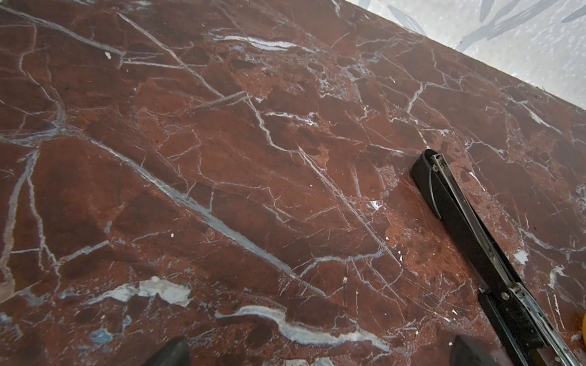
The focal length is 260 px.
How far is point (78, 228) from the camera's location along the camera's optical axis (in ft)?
0.611

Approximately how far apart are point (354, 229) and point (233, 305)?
0.114 meters

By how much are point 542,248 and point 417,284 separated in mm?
184

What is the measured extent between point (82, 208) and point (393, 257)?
0.777ft

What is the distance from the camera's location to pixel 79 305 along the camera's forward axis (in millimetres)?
164

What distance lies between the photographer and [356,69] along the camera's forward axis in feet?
1.170

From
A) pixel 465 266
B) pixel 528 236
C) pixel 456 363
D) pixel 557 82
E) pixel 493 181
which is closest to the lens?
pixel 456 363

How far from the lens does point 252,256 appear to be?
0.199 metres

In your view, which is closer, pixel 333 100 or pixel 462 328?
pixel 462 328

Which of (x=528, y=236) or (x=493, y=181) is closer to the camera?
(x=528, y=236)

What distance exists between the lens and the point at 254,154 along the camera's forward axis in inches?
9.76

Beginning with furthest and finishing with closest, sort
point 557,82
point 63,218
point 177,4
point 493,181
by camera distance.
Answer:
point 557,82, point 177,4, point 493,181, point 63,218

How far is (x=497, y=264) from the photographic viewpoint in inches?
8.38

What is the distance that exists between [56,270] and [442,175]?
306 millimetres

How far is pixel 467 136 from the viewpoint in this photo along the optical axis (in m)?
0.343

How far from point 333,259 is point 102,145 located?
197mm

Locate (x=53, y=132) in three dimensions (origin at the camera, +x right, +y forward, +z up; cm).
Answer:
(-17.6, 21.8, 3.4)

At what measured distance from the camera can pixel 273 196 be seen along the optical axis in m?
0.230

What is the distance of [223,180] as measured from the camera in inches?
8.96

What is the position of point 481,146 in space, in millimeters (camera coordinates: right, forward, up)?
(258, 339, 46)

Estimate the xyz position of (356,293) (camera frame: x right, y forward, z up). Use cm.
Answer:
(5.1, 20.0, -8.2)

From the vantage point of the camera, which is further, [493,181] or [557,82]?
[557,82]

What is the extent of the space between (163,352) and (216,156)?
169 mm
